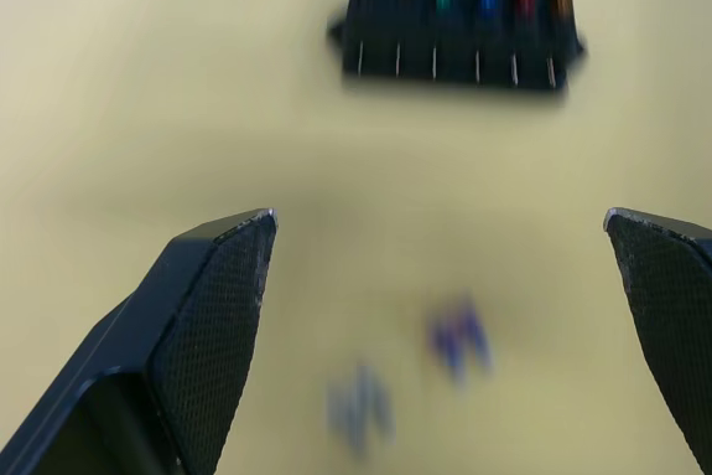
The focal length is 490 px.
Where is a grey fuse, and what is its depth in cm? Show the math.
Location: (360, 409)
Edge pixels: (335, 432), (386, 391)
Apparent span = √((386 - 335)² + (432 - 391)²) = 65 px
True span ≈ 1.8 cm
Distance from the camera = focal length × true span / apparent span = 490 × 1.8 / 65 = 13.6 cm
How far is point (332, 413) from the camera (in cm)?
13.0
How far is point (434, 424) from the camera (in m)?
0.134
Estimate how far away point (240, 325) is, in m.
0.078
